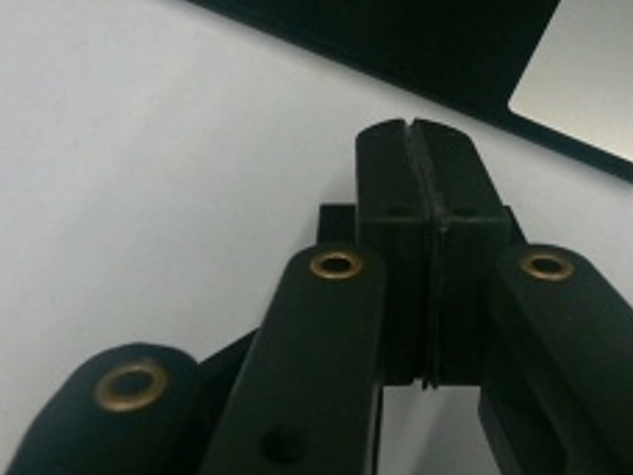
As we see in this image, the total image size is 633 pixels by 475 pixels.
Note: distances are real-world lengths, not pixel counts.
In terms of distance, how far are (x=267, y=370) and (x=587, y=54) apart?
99 millimetres

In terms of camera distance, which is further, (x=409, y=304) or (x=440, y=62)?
(x=440, y=62)

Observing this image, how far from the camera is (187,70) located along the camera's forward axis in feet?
0.43

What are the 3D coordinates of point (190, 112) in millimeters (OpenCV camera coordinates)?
(-26, -26, 126)

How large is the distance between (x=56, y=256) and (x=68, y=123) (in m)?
0.03

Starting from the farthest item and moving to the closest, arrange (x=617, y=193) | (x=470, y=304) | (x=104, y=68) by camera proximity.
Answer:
(x=104, y=68), (x=617, y=193), (x=470, y=304)

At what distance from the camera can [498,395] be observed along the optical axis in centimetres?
7.8

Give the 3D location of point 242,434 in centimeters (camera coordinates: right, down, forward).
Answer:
(-0.6, 1.7, 5.4)

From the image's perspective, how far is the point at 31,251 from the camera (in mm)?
118

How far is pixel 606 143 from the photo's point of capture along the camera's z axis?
0.362 ft

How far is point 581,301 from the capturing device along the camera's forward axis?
6.6 centimetres

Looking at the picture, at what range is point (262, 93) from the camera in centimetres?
12.6

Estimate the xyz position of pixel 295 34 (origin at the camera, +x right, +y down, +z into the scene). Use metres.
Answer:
(-0.004, -0.043, 0.127)

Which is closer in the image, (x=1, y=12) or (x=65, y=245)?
(x=65, y=245)

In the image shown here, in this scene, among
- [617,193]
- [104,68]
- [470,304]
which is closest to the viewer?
[470,304]

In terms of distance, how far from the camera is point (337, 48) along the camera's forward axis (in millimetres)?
124

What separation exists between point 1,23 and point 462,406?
0.425 ft

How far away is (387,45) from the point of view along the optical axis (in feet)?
0.40

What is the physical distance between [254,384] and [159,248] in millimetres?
62

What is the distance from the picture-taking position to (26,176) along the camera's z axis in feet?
0.41

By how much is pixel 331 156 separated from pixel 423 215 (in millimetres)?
43

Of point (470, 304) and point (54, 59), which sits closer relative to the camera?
point (470, 304)

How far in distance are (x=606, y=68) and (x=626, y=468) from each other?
3.70 inches
